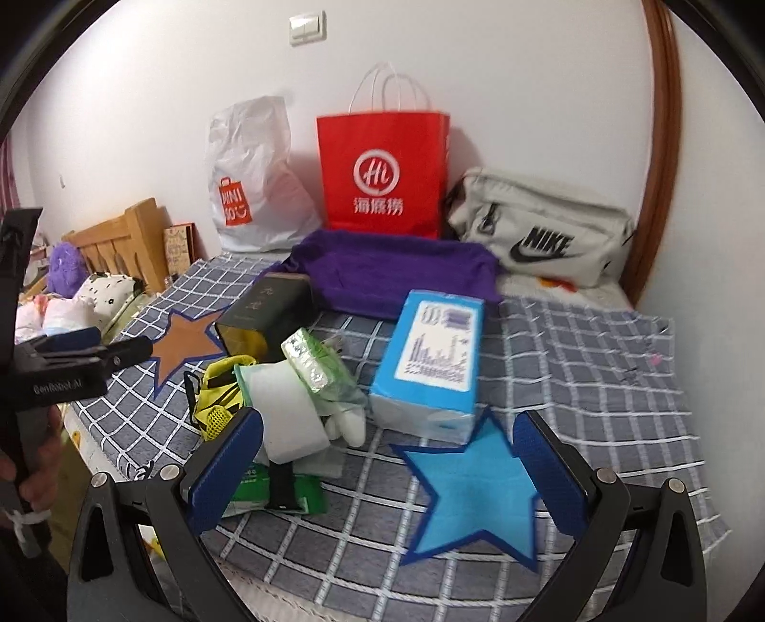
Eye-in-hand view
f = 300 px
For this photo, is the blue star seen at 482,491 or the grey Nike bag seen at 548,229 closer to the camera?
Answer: The nearer one is the blue star.
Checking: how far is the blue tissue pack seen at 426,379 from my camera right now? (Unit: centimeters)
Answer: Maybe 24.5 cm.
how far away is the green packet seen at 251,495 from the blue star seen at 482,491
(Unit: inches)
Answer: It comes to 7.8 in.
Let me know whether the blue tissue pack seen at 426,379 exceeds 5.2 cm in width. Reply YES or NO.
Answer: YES.
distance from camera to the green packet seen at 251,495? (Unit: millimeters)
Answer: It's about 204 mm away.
